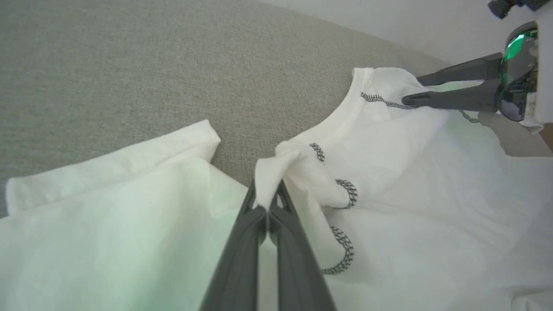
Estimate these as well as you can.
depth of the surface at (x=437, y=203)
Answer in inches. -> 7.2 inches.
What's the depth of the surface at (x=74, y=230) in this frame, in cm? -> 9.9 centimeters.
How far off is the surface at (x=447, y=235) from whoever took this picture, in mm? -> 160 millimeters.
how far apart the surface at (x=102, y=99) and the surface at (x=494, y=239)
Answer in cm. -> 33.2 centimeters.
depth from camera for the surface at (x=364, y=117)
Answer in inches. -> 7.9 inches.
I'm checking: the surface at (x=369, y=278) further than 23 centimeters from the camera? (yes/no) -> No.
